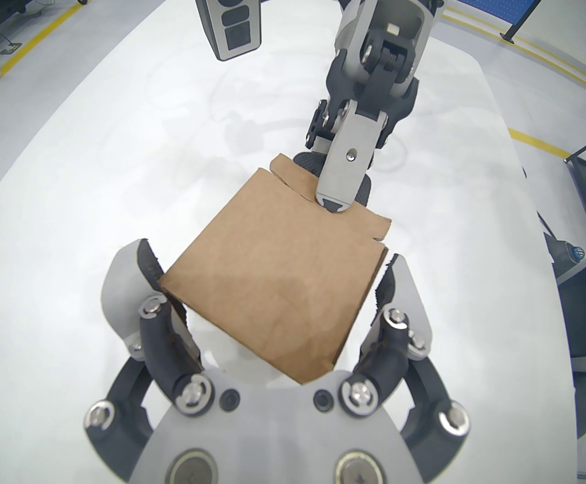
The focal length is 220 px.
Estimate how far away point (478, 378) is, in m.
0.17
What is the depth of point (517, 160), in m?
0.30
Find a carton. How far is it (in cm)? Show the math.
Pixel: (274, 279)
Edges: (217, 214), (358, 311)
Apparent span = sqrt((358 - 217)^2 + (311 - 214)^2) = 171 px
Physical span: about 7.9 cm
Distance from the camera = focal length * physical span / apparent span = 220 * 7.9 / 171 = 10.2 cm
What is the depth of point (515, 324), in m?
0.20
